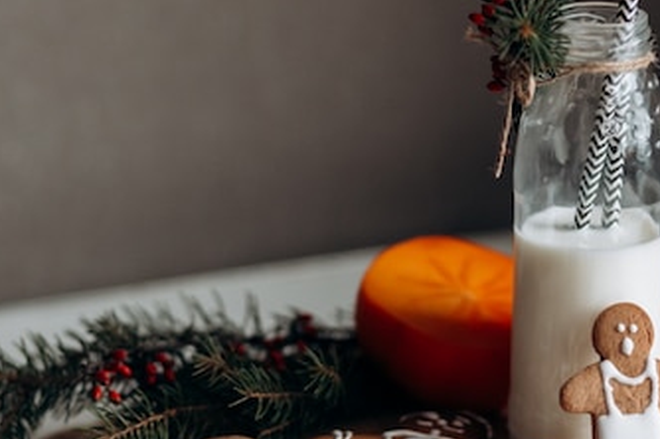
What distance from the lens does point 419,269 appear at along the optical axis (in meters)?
1.07

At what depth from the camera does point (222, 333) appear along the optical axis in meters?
1.10

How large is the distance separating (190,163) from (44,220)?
0.15m

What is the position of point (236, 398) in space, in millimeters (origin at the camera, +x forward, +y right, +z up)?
(1024, -64, -122)

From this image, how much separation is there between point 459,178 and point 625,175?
0.54 meters

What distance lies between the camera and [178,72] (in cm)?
139

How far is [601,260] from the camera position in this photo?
91cm

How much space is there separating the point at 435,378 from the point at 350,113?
468 mm

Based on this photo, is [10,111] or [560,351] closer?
[560,351]

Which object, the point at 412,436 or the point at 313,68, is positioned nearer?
the point at 412,436

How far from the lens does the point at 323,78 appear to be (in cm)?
142

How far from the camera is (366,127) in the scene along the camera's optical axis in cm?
145

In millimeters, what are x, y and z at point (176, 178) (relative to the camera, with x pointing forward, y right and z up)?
(1426, -145, 38)

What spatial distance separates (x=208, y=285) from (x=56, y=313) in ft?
0.47

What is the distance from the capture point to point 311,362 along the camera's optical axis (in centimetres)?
105

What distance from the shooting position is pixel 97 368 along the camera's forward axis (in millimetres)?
1046

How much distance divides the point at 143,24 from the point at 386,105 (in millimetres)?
244

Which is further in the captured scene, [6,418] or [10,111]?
[10,111]

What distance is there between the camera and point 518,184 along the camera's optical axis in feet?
3.17

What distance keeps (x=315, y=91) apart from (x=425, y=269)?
1.30ft

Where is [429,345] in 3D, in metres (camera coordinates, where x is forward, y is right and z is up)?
(1.01, 0.07, -0.09)
